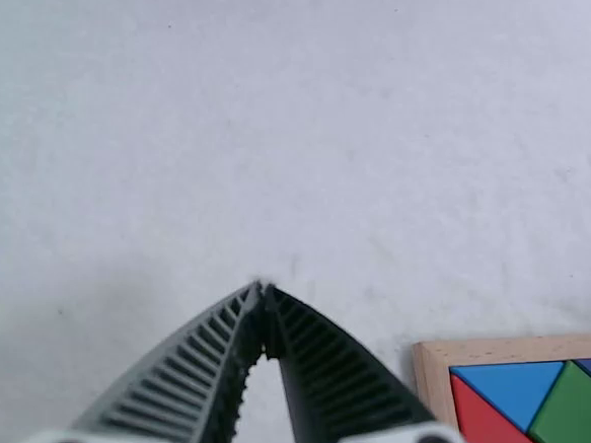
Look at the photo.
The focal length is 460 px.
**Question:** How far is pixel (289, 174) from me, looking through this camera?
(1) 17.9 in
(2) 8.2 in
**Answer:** (2) 8.2 in

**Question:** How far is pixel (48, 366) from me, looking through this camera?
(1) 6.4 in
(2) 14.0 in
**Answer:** (1) 6.4 in

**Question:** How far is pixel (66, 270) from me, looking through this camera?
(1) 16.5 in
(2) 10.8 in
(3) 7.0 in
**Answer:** (3) 7.0 in

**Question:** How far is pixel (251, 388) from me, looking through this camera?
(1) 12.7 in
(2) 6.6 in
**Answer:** (2) 6.6 in

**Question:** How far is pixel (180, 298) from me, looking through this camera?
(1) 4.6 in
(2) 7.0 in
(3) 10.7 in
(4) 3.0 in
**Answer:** (2) 7.0 in

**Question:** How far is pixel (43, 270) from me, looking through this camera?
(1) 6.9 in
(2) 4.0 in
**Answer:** (1) 6.9 in

